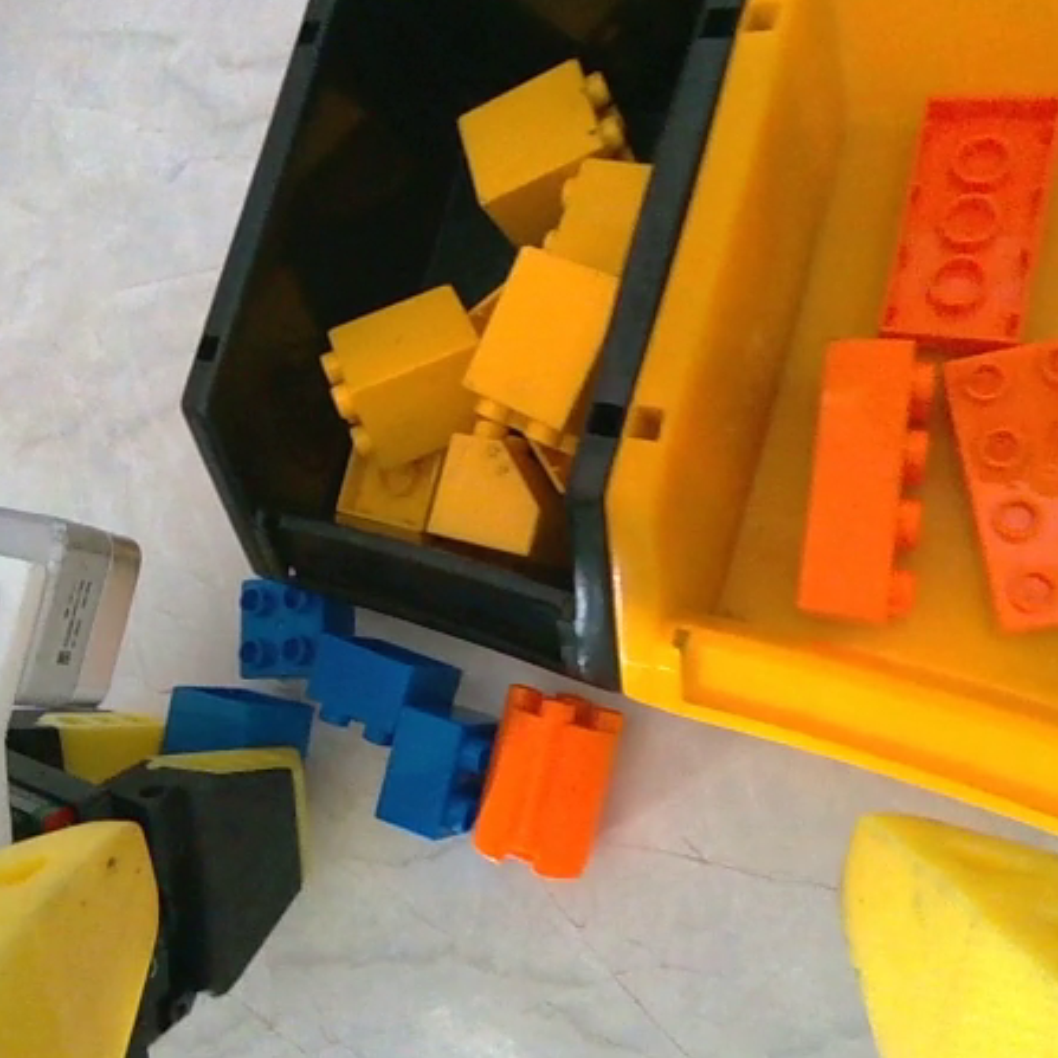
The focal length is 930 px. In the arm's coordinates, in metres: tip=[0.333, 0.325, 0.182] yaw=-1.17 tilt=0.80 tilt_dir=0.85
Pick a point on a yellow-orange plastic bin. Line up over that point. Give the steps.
Yellow-orange plastic bin: pixel (786, 254)
Spot straight below the gripper: (753, 795)
Gap right in the picture: about 0.024 m
Gap up in the picture: about 0.128 m
Picture right, in the arm's axes = (cos(yaw), sin(yaw)) = (cos(-1.17), sin(-1.17)) = (0.390, -0.921)
Picture up, in the arm's axes = (-sin(yaw), cos(yaw)) = (0.921, 0.390)
Move = gap right * picture right + gap up * picture up = 0.024 * (0.390, -0.921) + 0.128 * (0.921, 0.390) = (0.127, 0.028) m
Target = tip + move = (0.333, 0.325) + (0.127, 0.028) = (0.460, 0.353) m
Distance to move = sqrt(0.127^2 + 0.028^2) = 0.130 m
Already lined up (within 0.02 m)? 0.130 >= 0.02, so no
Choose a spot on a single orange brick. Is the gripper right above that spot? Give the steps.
Single orange brick: pixel (545, 779)
Spot straight below the gripper: (753, 795)
Gap right in the picture: about -0.048 m
Gap up in the picture: about 0.005 m
Picture right, in the arm's axes = (cos(yaw), sin(yaw)) = (cos(-1.17), sin(-1.17)) = (0.390, -0.921)
Picture up, in the arm's axes = (-sin(yaw), cos(yaw)) = (0.921, 0.390)
Move = gap right * picture right + gap up * picture up = -0.048 * (0.390, -0.921) + 0.005 * (0.921, 0.390) = (-0.014, 0.046) m
Target = tip + move = (0.333, 0.325) + (-0.014, 0.046) = (0.319, 0.371) m
Distance to move = sqrt((-0.014)^2 + 0.046^2) = 0.048 m
Lined up (within 0.02 m)? 0.048 >= 0.02, so no
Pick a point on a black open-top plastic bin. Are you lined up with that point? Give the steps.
Black open-top plastic bin: pixel (266, 325)
Spot straight below the gripper: (753, 795)
Gap right in the picture: about -0.109 m
Gap up in the picture: about 0.124 m
Picture right, in the arm's axes = (cos(yaw), sin(yaw)) = (cos(-1.17), sin(-1.17)) = (0.390, -0.921)
Picture up, in the arm's axes = (-sin(yaw), cos(yaw)) = (0.921, 0.390)
Move = gap right * picture right + gap up * picture up = -0.109 * (0.390, -0.921) + 0.124 * (0.921, 0.390) = (0.072, 0.149) m
Target = tip + move = (0.333, 0.325) + (0.072, 0.149) = (0.405, 0.474) m
Distance to move = sqrt(0.072^2 + 0.149^2) = 0.165 m
Lined up (within 0.02 m)? 0.165 >= 0.02, so no
